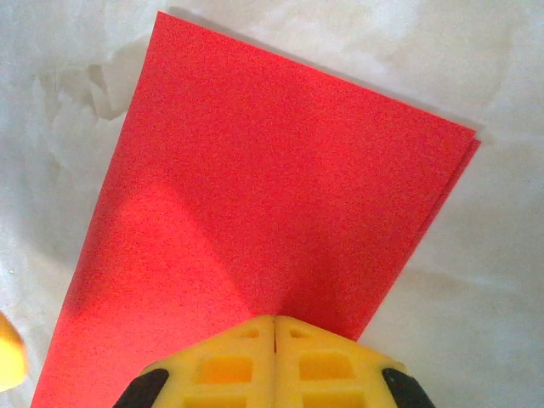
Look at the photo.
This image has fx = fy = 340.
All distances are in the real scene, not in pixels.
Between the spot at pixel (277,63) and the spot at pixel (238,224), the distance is 4.5 cm.
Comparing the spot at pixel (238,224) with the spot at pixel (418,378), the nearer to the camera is the spot at pixel (418,378).
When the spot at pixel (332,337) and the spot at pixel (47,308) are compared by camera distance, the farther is the spot at pixel (47,308).
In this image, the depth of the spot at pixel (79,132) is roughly 13.5 cm.
